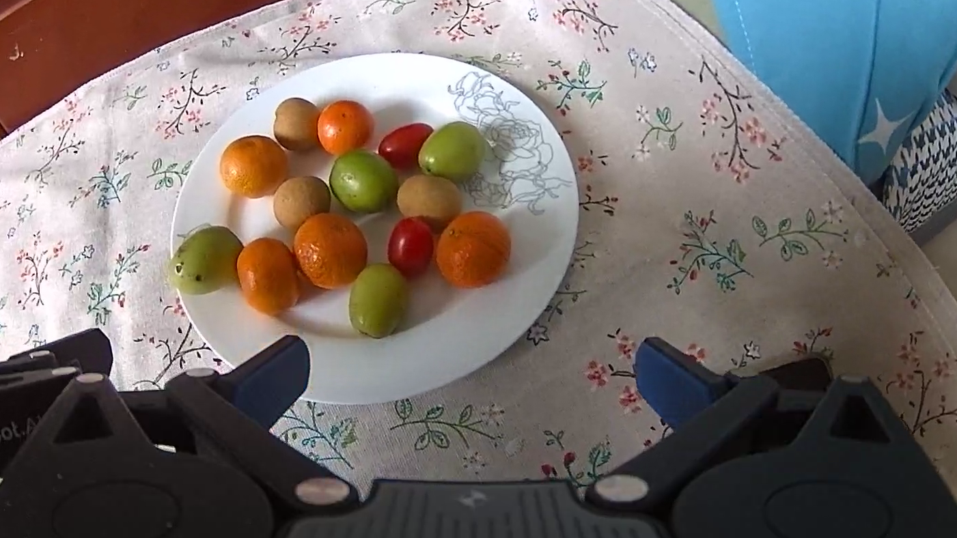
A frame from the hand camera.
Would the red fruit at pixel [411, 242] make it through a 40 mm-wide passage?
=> yes
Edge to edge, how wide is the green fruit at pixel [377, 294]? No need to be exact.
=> roughly 24 mm
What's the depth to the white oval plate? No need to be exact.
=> roughly 207 mm
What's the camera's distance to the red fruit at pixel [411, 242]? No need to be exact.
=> roughly 216 mm
